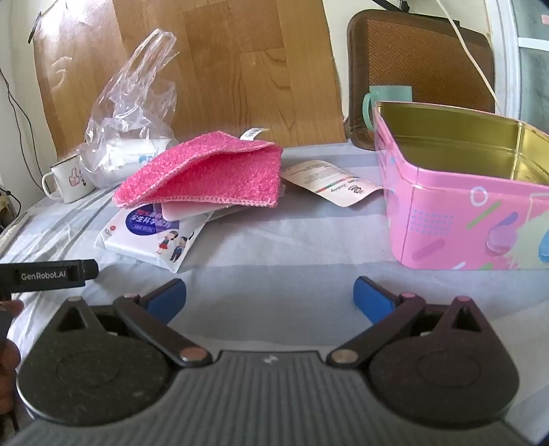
z offset pixel (77, 155) from pixel (167, 195): 18 cm
pixel (81, 61) camera distance: 40 cm
pixel (81, 61)–pixel (298, 336) distance: 70 cm
pixel (439, 119) camera distance: 33 cm
camera range to pixel (243, 331): 14 cm
